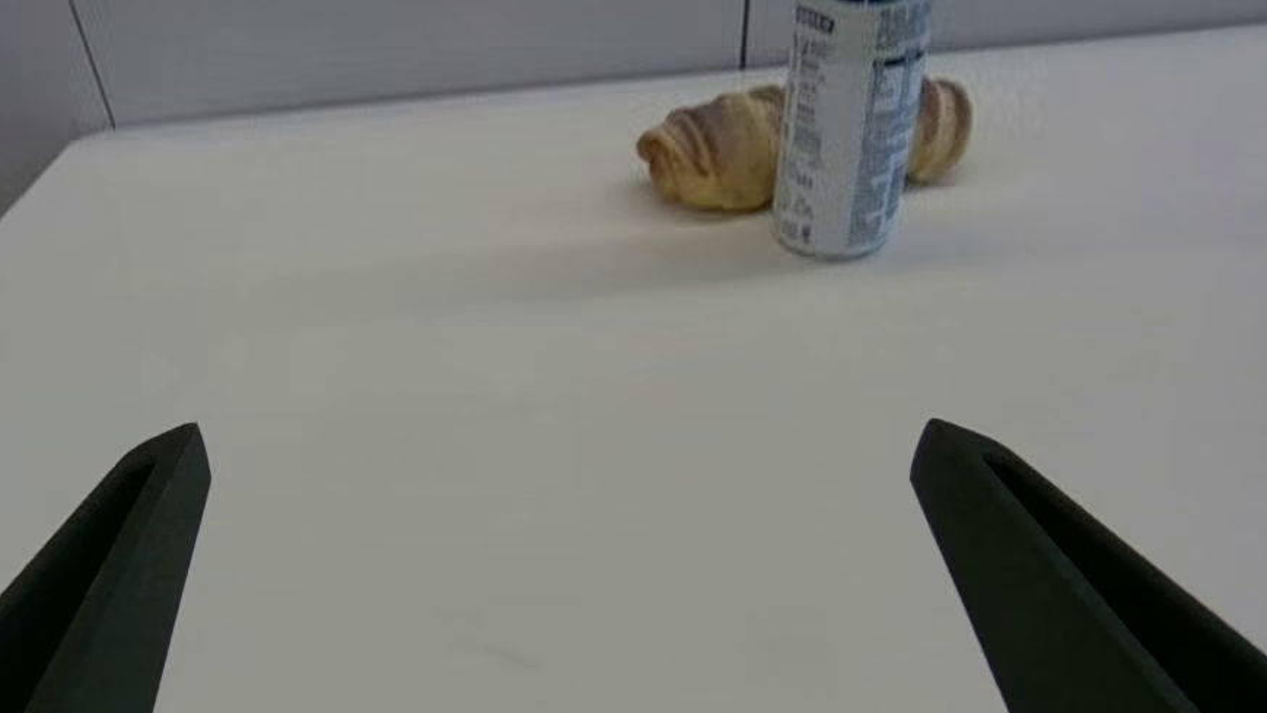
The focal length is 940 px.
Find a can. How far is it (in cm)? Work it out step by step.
Location: (855, 210)
Opposite edges: (788, 93), (916, 110)
Size in pixels = sqrt((916 - 788)^2 + (110 - 93)^2) = 129 px
Physical size ≈ 4.8 cm
Depth = focal length * physical size / size in pixels = 940 * 4.8 / 129 = 35.0 cm
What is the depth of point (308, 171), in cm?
52.1
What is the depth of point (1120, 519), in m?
0.267
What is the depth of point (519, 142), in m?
0.522
